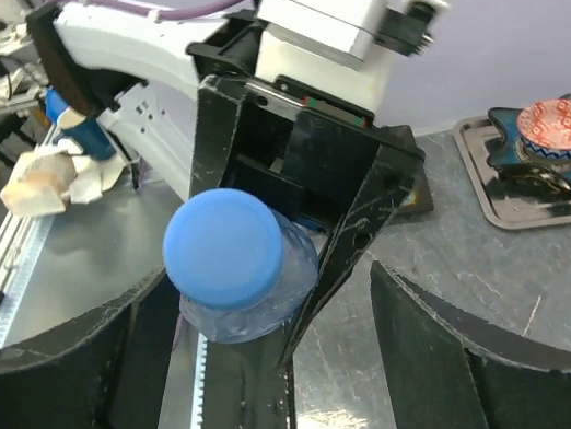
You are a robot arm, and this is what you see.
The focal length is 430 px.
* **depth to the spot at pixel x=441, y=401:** 8.8 cm
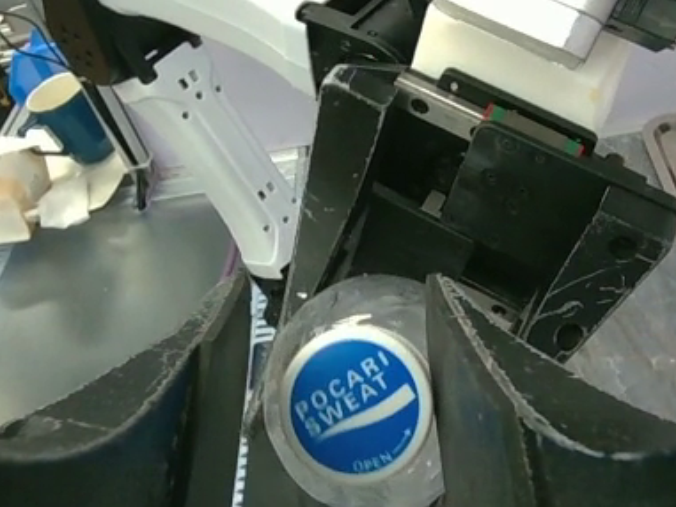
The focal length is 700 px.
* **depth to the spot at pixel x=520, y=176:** 20.2 cm
